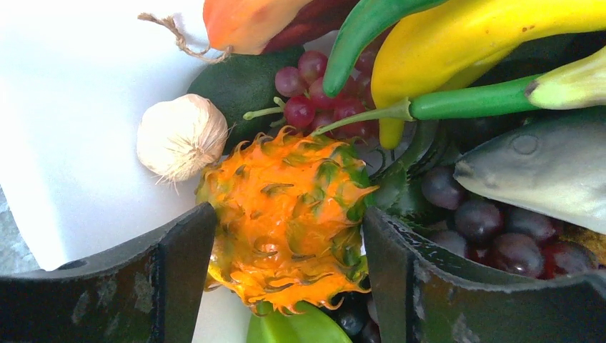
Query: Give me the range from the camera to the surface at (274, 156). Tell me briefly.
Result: Its depth is about 13.8 centimetres.
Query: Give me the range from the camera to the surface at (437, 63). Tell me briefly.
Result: Its depth is about 12.7 centimetres.
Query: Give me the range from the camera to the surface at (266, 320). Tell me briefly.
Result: Its depth is about 18.0 centimetres.
